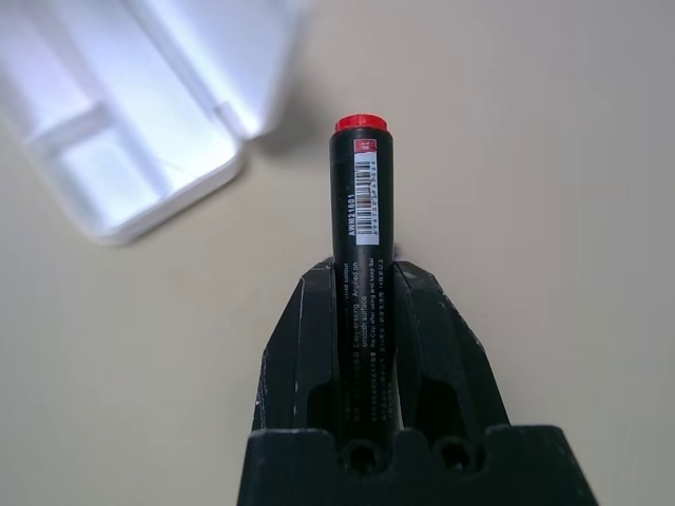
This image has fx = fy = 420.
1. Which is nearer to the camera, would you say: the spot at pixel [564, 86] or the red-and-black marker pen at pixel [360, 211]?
the red-and-black marker pen at pixel [360, 211]
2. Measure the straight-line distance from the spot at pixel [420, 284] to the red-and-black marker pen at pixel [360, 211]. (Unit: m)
0.028 m
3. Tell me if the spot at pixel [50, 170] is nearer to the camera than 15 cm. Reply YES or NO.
NO
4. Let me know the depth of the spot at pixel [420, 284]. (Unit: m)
0.105 m
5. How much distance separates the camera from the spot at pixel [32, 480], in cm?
17.0 cm
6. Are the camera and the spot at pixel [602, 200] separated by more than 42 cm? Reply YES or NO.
NO
